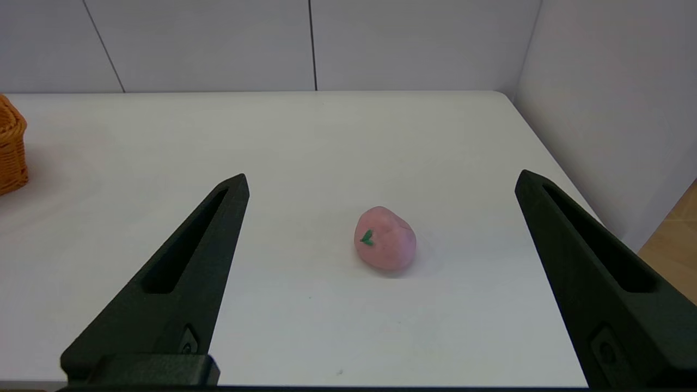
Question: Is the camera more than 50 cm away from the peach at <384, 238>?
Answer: nope

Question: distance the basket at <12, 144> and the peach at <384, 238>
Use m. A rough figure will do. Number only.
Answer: 0.49

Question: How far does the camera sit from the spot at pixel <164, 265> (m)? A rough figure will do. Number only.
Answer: 0.08

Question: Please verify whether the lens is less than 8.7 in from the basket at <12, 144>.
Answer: nope

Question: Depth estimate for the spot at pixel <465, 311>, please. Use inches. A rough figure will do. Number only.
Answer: 12

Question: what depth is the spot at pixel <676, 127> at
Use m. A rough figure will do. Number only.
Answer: 0.33

